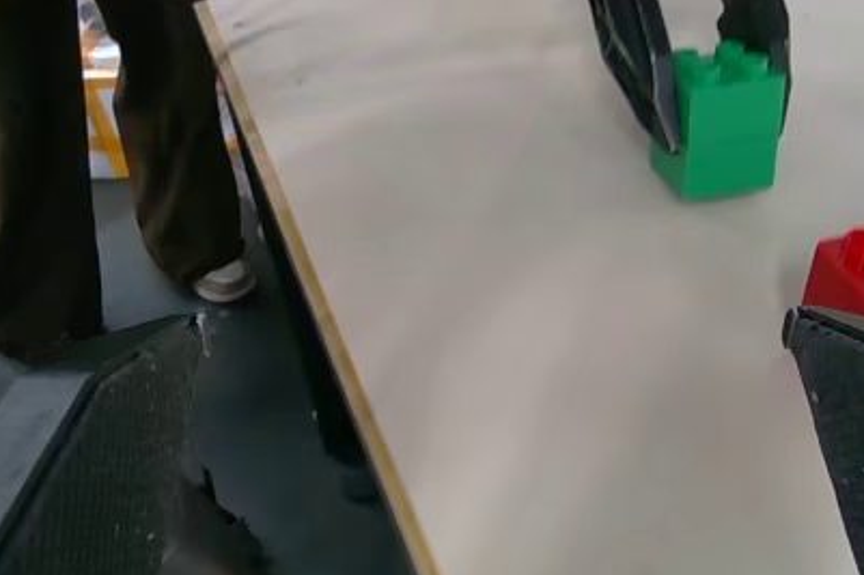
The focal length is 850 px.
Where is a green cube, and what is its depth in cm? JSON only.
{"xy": [729, 89], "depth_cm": 25.8}
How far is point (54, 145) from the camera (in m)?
1.040
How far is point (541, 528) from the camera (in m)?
0.193
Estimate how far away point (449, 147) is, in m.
0.318
